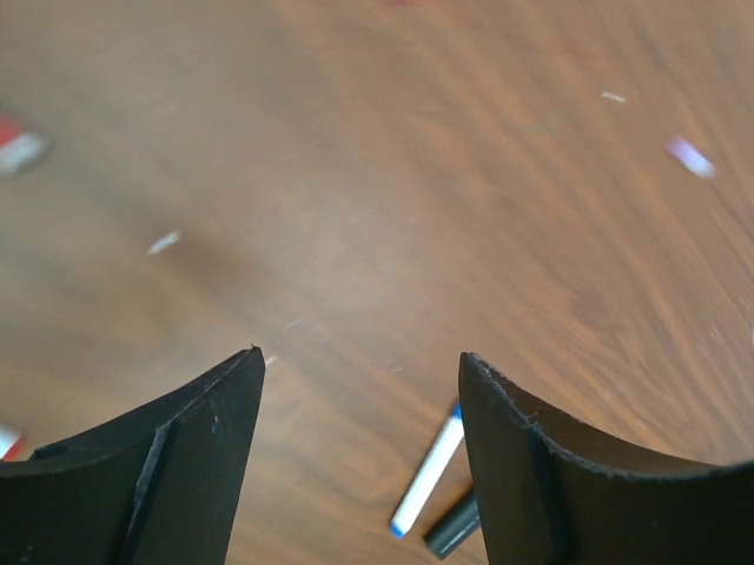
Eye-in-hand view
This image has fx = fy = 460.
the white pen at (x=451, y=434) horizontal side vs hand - right
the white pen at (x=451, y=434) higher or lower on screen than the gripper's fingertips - lower
